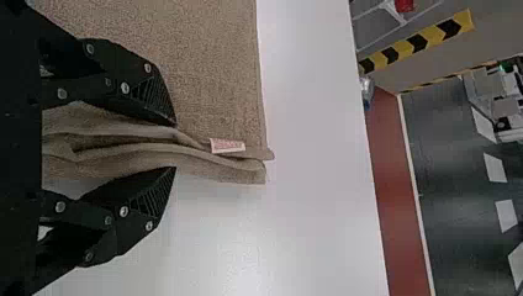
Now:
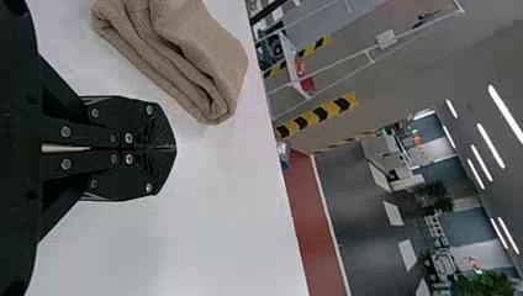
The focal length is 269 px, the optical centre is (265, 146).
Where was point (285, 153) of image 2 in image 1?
[368, 91]
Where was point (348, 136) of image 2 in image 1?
[450, 72]
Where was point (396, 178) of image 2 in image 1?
[507, 127]
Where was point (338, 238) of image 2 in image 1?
[420, 188]
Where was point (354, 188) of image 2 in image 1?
[448, 135]
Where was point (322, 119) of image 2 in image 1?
[418, 49]
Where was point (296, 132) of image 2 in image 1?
[383, 67]
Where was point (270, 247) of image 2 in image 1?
[340, 188]
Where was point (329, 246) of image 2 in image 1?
[409, 196]
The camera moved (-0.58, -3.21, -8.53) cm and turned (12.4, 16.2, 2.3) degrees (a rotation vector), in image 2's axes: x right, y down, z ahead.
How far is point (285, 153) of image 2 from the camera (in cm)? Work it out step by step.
Match in image 1: (368, 91)
Lens distortion: small
Without the rotation = (368, 91) rotated by (-12.4, -16.2, -2.3) degrees = (285, 150)
Disparity in y = 150 - 153 = -3 px, too small to triangulate
Estimated depth ~ 225.7 cm
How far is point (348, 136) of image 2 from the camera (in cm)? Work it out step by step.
Match in image 1: (450, 72)
Lens distortion: small
Without the rotation = (450, 72) rotated by (-12.4, -16.2, -2.3) degrees = (348, 133)
Disparity in y = 133 - 136 = -3 px, too small to triangulate
Estimated depth ~ 272.1 cm
